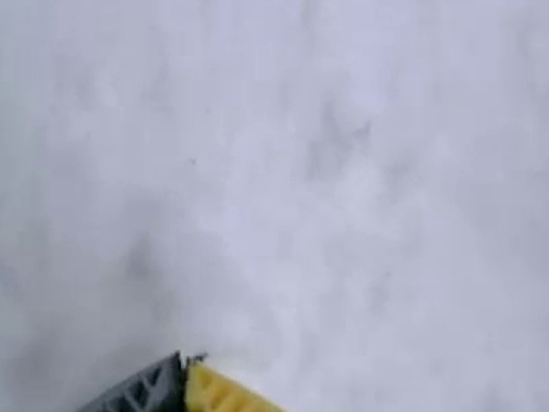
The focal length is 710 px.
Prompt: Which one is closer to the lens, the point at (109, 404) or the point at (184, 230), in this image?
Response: The point at (109, 404).

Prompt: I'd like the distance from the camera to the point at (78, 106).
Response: Approx. 13.4 cm.

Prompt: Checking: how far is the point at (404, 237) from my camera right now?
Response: Approx. 13.3 cm.

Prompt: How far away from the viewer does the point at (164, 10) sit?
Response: Approx. 13.3 cm.

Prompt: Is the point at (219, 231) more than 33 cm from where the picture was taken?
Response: No.

